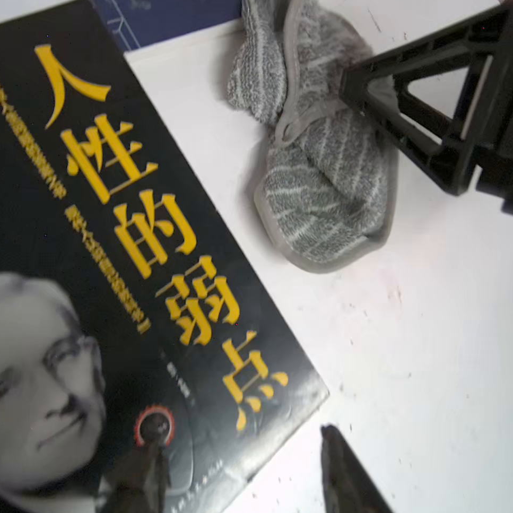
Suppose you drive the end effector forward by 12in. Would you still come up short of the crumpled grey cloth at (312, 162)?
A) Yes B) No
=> B
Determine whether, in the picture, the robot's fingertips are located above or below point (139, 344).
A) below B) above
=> A
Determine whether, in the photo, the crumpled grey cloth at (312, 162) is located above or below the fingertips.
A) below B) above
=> B
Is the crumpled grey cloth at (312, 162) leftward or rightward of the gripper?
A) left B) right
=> B
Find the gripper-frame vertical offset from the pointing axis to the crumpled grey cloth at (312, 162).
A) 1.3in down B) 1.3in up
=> B
